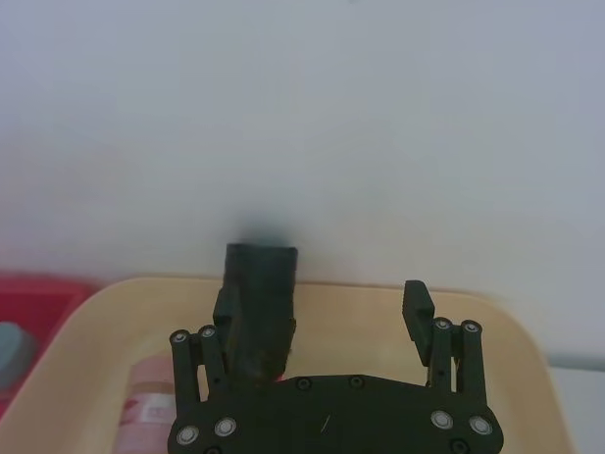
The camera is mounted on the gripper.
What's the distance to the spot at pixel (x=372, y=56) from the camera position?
Approximately 16.9 centimeters.
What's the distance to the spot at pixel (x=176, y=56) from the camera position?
Approximately 18.9 centimeters.
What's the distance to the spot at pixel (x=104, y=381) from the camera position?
Approximately 34.0 centimeters.
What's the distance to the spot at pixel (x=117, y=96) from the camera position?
Approximately 21.5 centimeters.
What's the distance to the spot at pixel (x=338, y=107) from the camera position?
Approximately 19.1 centimeters.
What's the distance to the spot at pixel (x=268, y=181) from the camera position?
Approximately 23.9 centimeters.
